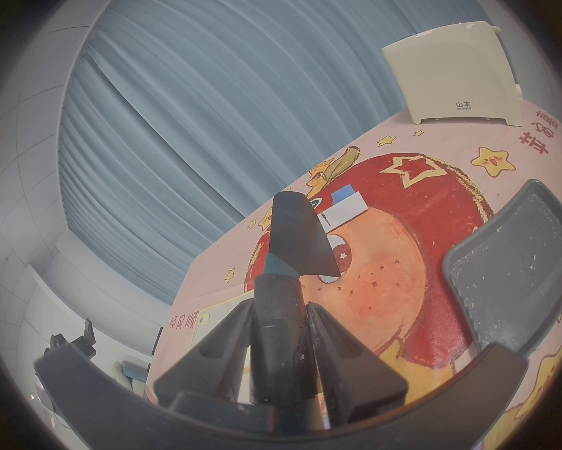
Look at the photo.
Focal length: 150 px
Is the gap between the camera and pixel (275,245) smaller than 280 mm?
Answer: yes
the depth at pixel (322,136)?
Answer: The depth at pixel (322,136) is 759 mm.
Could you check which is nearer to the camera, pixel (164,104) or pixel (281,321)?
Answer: The nearer to the camera, of pixel (164,104) and pixel (281,321), is pixel (281,321).
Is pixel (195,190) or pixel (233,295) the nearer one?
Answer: Depth-wise, of pixel (195,190) and pixel (233,295), the nearer is pixel (233,295).
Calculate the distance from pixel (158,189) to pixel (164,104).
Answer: The 3D distance between pixel (158,189) and pixel (164,104) comes to 614 mm.
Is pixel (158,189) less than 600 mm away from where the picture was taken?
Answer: no
